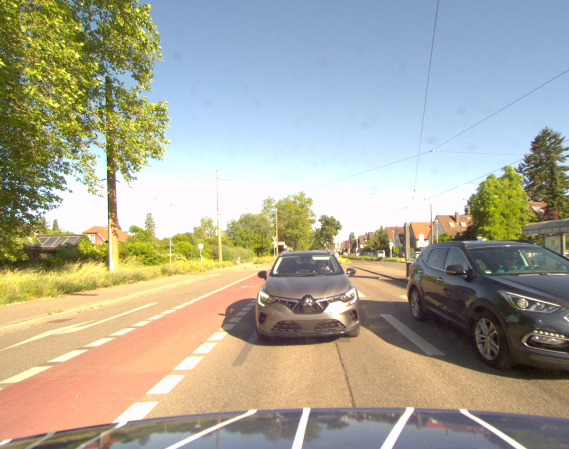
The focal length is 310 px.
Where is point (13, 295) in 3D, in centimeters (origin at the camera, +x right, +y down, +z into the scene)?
(-848, 230, 1014)

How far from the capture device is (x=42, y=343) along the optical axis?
644 cm

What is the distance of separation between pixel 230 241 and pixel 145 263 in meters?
34.5

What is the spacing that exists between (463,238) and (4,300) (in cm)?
5077

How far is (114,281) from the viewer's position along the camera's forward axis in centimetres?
1445

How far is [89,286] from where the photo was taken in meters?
12.5

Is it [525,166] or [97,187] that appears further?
[525,166]

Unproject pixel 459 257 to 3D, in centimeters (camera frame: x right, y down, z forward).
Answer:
(296, 56, 491)

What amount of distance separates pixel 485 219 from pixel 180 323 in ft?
140

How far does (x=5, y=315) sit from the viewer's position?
347 inches

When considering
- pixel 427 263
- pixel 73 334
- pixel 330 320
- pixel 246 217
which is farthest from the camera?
pixel 246 217

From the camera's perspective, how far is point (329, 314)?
14.9 ft

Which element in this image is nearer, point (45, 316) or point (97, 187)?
point (45, 316)

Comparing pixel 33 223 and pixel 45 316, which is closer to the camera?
pixel 45 316

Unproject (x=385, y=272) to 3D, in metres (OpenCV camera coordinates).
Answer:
(7.27, 3.42, 20.89)

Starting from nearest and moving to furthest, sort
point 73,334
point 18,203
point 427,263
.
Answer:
point 427,263, point 73,334, point 18,203

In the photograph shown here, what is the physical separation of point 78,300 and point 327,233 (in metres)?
52.7

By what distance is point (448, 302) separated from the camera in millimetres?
4604

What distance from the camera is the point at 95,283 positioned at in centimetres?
1306

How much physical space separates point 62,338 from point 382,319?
23.0 ft

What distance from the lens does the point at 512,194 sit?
127 feet

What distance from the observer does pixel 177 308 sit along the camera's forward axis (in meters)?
9.67

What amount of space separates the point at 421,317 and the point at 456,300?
167cm
